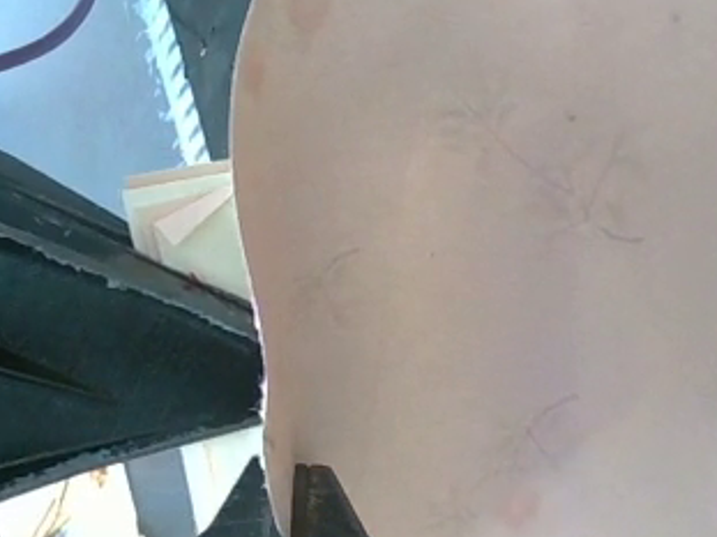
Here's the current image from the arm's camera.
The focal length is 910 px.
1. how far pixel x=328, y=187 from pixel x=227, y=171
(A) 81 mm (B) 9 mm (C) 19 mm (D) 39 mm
(C) 19 mm
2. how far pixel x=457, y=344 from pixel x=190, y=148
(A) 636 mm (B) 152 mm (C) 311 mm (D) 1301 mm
(C) 311 mm
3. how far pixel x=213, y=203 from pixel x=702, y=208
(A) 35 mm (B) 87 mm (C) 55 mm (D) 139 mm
(B) 87 mm
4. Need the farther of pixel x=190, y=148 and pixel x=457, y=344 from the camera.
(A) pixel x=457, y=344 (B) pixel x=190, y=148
(B) pixel x=190, y=148
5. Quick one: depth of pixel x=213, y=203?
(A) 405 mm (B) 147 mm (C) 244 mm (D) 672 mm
(B) 147 mm
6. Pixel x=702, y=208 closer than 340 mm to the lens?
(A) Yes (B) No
(A) Yes
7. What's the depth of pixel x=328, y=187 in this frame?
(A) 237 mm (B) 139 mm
(B) 139 mm
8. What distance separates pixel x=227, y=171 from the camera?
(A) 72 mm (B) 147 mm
(B) 147 mm
